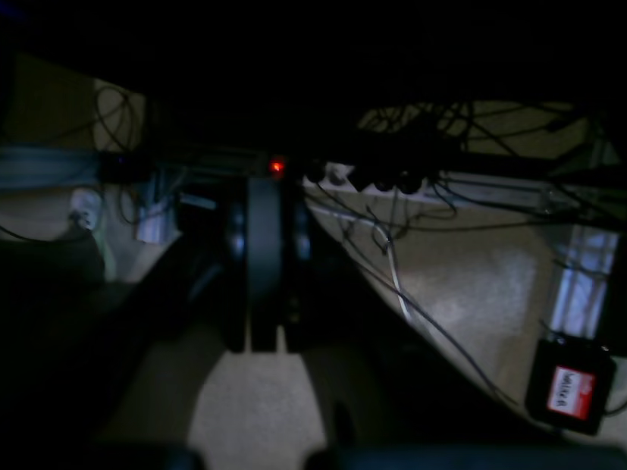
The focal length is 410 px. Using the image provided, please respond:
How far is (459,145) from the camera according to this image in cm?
76.5

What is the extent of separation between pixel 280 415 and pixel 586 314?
61.2 centimetres

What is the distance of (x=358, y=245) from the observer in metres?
0.86

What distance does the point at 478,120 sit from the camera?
0.77 m

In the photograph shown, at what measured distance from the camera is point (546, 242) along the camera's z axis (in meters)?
0.77

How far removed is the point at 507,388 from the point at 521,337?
0.10 metres

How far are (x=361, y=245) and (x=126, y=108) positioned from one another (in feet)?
1.94

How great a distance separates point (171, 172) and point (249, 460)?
2.238ft

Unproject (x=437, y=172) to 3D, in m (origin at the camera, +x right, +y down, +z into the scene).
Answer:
(0.210, -0.108, 0.738)

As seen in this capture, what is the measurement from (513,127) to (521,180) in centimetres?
10.2

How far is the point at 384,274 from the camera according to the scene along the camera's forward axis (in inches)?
33.38

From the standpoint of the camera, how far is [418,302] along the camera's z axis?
83.7 centimetres

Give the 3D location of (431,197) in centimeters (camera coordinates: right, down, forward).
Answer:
(20.0, -6.5, 74.1)

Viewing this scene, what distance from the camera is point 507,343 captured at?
0.80 metres

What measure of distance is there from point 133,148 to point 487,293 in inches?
30.55

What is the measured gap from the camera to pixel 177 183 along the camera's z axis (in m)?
0.84

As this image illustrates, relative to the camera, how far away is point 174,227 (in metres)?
0.88

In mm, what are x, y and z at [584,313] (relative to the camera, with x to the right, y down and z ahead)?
(423, 123, 709)
